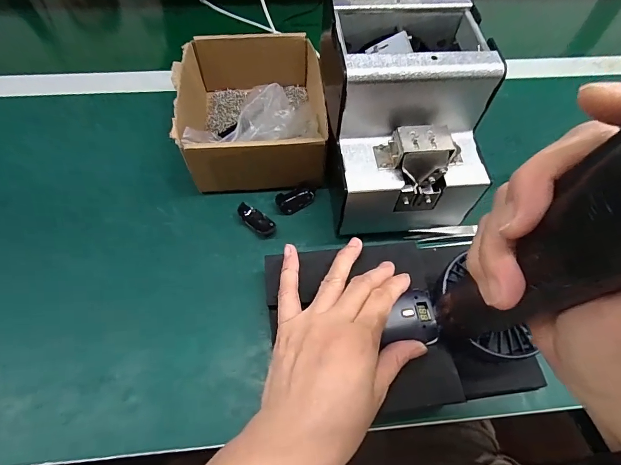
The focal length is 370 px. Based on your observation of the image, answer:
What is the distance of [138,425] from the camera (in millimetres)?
293

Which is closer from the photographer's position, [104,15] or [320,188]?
[320,188]

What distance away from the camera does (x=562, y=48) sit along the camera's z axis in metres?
1.041

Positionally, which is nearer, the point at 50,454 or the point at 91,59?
the point at 50,454

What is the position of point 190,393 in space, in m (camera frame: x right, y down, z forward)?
(-0.098, 0.133, 0.304)

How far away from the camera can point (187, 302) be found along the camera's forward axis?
34.6cm

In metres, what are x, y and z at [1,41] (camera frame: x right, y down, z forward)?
(-0.847, -0.524, 1.014)

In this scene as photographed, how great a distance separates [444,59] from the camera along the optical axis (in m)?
0.284

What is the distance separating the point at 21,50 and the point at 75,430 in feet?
4.055

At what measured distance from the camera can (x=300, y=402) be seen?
0.227 m

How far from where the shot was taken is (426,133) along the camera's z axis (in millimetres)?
303

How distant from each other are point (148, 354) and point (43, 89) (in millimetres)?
376

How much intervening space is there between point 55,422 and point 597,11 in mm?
1341

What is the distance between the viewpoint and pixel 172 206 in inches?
15.89

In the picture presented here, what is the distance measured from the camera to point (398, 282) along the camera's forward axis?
291mm

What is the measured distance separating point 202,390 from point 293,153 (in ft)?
0.758

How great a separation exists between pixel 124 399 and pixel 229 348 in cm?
9.1

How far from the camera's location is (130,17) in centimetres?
142.3

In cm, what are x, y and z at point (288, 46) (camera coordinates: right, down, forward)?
(-2.6, -22.1, 43.9)

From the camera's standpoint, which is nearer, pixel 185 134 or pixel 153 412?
pixel 153 412

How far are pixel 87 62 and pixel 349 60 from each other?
4.209 feet

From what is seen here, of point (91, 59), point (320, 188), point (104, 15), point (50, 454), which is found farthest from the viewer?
point (104, 15)

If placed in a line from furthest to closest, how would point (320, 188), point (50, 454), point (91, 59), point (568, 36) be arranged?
1. point (91, 59)
2. point (568, 36)
3. point (320, 188)
4. point (50, 454)
